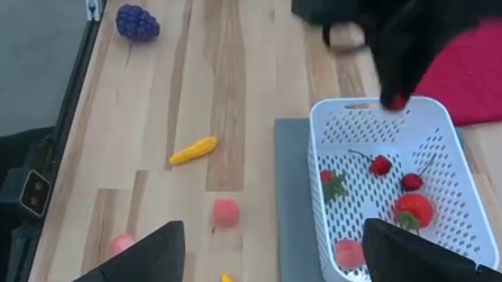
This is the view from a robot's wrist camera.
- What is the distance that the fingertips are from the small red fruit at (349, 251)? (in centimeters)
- 29.1 centimeters
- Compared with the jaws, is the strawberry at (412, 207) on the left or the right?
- right
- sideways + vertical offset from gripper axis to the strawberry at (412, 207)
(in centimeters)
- 17.4 centimeters right and 11.8 centimeters down
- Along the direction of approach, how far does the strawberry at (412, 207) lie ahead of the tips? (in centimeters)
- 25.6 centimeters
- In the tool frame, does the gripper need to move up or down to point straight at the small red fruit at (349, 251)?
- down
